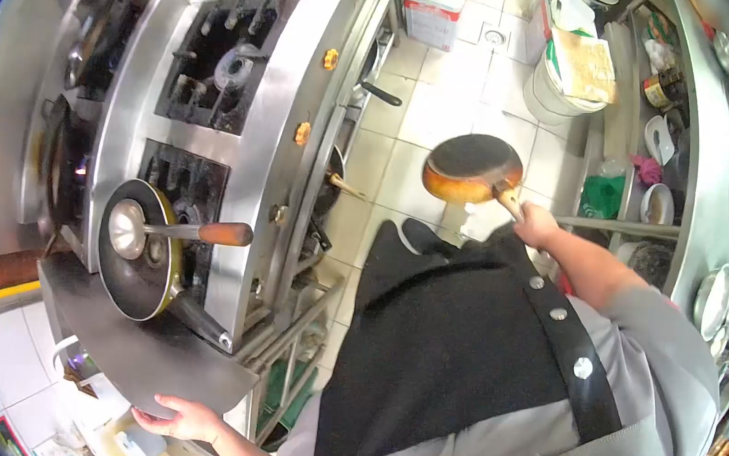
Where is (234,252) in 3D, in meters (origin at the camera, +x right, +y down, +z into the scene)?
(-0.234, 0.045, 0.469)

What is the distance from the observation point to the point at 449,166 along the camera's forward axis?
0.670 metres

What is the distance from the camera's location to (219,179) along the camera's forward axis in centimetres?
46.0

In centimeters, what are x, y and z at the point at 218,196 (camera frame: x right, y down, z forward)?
(-26.7, -5.7, 46.6)

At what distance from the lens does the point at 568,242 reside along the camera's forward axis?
1.272ft

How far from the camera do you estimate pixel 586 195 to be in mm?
864

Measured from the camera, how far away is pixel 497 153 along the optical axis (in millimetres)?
628

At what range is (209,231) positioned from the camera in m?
0.306

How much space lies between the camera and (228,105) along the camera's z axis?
1.474ft

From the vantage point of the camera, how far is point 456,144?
2.351 ft

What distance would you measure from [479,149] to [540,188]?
2.124ft

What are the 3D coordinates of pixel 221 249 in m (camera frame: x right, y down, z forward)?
(-0.263, 0.040, 0.472)

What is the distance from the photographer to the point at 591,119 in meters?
0.876

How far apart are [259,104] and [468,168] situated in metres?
0.484
